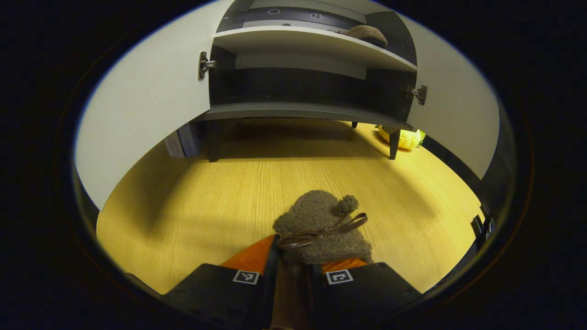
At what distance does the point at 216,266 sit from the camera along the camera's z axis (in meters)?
0.066

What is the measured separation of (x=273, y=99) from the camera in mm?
319

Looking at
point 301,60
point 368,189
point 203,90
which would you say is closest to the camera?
point 203,90

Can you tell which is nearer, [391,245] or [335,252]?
[335,252]

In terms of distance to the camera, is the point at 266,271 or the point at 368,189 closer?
the point at 266,271

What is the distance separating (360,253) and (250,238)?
0.139 metres

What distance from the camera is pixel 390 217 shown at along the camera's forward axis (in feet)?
0.651

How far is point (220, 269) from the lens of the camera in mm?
64

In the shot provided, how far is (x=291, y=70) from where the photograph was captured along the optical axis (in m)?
0.382

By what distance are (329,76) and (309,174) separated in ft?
1.326

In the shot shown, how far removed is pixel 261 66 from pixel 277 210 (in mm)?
471

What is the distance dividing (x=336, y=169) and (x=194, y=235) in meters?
0.301

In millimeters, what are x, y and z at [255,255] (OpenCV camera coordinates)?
(-32, 86, 102)

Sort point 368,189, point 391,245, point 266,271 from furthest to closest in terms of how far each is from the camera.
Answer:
1. point 368,189
2. point 391,245
3. point 266,271

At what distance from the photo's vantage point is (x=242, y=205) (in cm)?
21.6

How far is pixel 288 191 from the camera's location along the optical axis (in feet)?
0.811

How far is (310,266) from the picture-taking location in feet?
0.283

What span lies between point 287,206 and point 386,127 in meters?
0.340

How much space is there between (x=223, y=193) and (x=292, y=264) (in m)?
0.181

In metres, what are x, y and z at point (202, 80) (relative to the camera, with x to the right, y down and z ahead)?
(-0.150, -0.162, 0.166)

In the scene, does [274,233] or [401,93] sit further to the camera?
[401,93]

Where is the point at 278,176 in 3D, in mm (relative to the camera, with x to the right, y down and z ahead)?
(-27, 21, 278)

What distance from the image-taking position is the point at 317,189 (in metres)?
0.256
